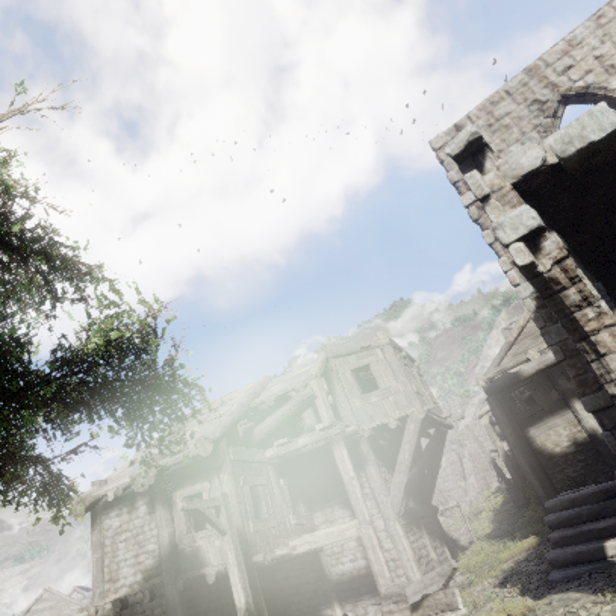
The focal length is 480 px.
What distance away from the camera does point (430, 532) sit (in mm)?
18459

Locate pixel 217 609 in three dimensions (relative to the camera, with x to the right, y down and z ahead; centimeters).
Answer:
(-266, 860, 1335)

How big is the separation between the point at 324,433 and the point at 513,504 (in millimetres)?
18540

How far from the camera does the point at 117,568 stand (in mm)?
13219

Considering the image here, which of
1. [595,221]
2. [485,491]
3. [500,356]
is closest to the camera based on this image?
[595,221]

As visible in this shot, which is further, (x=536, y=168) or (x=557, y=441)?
(x=557, y=441)

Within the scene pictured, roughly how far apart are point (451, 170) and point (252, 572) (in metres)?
11.9

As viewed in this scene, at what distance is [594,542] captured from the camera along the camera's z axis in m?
11.4

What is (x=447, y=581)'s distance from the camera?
337 inches

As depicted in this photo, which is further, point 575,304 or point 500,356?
point 500,356

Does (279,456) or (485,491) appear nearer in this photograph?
(279,456)

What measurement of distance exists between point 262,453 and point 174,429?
5.74 metres

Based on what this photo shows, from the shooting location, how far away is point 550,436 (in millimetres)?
21685

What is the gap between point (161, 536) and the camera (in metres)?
12.9

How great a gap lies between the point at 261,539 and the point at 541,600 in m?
6.57

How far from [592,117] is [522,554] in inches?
542

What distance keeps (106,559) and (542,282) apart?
44.6ft

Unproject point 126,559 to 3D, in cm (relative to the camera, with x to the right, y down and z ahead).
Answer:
(-529, 727, 1322)

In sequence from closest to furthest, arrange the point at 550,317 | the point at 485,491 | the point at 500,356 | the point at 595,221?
the point at 595,221, the point at 550,317, the point at 500,356, the point at 485,491

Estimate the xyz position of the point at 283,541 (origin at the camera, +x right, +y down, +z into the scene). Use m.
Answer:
(-0.80, 6.81, 13.95)

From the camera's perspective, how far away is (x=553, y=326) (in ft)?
39.3

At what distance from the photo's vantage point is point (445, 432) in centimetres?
2002

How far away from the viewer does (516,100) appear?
13438 mm
